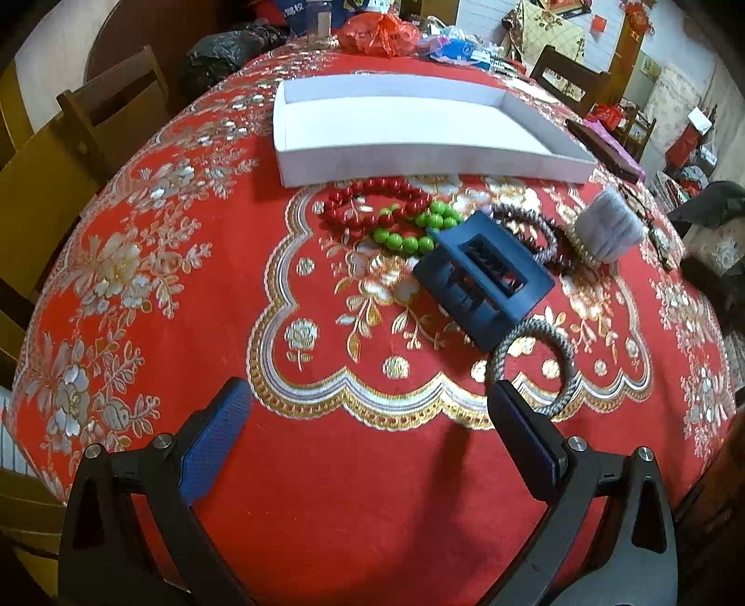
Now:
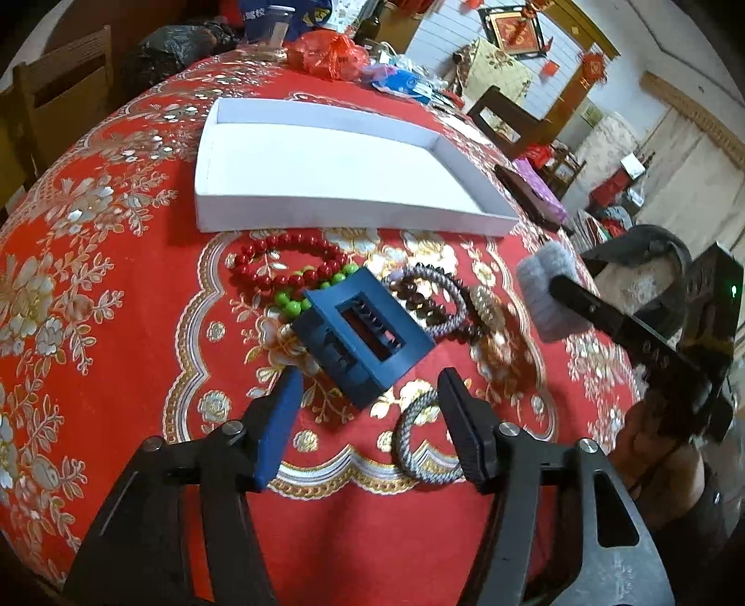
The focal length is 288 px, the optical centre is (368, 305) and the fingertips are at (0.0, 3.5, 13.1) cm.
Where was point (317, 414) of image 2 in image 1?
[408, 340]
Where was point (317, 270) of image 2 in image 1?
[405, 208]
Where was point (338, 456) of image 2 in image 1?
[429, 384]
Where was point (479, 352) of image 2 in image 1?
[571, 286]
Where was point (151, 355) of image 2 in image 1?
[238, 293]
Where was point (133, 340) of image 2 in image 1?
[221, 282]
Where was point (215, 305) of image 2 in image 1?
[304, 244]
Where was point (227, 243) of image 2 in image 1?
[313, 194]
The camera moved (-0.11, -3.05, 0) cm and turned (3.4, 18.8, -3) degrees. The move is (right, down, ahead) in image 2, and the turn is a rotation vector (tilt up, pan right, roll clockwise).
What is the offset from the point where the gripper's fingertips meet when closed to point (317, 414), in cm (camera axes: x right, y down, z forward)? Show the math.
Match in image 1: (408, 340)
Lens distortion: too large to triangulate
Estimated depth ≈ 13.9 cm
Right of the camera ≈ -2.6 cm
Down from the camera ≈ 5.6 cm
From the fingertips = (right, down, depth) − fingertips = (-2.6, 5.6, 13.9) − (0.0, 3.5, 13.1) = (-2.6, 2.1, 0.8) cm
Between the fingers? no
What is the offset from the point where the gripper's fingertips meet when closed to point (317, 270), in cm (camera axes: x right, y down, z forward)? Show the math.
Match in image 1: (405, 208)
Lens distortion: too large to triangulate
Estimated depth ≈ 17.6 cm
Right of the camera = (x − centre x) × depth / focal length = (317 − 368) × 17.6 / 288 = -3.1 cm
Down from the camera = (y − centre y) × depth / focal length = (270 − 305) × 17.6 / 288 = -2.1 cm
From the fingertips = (right, down, depth) − fingertips = (-3.1, -2.1, 17.6) − (0.0, 3.5, 13.1) = (-3.1, -5.6, 4.5) cm
Between the fingers? no
